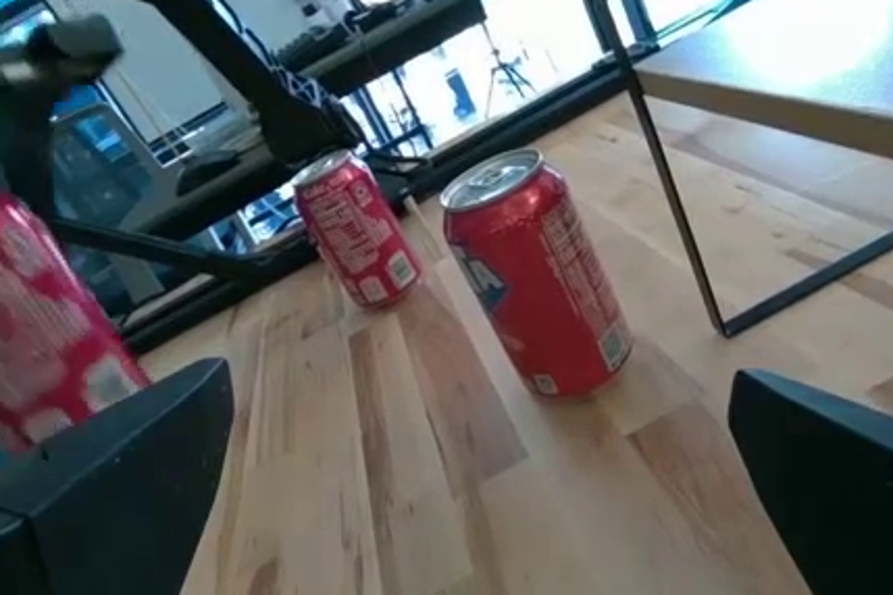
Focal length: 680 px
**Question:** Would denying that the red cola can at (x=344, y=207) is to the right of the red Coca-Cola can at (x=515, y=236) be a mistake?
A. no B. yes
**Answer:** A

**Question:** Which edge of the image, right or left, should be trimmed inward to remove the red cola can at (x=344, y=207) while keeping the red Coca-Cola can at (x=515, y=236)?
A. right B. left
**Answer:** B

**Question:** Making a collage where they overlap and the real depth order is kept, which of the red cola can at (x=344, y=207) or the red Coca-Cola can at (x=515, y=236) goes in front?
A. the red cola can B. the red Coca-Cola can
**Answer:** B

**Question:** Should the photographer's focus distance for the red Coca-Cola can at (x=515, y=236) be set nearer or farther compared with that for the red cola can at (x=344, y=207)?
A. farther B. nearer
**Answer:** B

